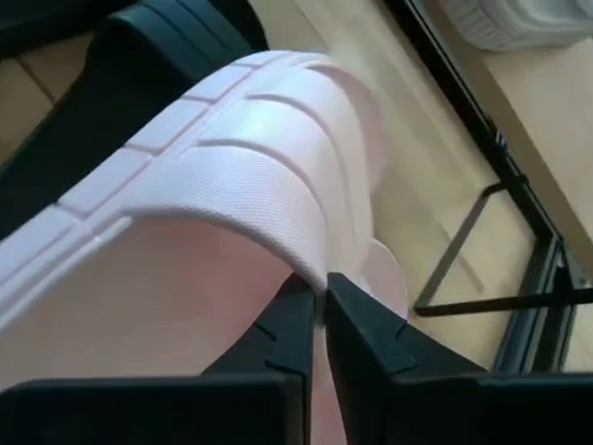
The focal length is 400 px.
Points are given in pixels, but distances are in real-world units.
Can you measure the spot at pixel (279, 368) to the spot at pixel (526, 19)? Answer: Approximately 20.1 centimetres.
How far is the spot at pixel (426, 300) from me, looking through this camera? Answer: About 35.5 centimetres.
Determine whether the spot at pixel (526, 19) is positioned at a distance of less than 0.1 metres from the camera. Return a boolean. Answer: false
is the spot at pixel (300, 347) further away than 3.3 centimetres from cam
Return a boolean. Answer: true
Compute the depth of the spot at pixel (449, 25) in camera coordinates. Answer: 20.0 centimetres or so.
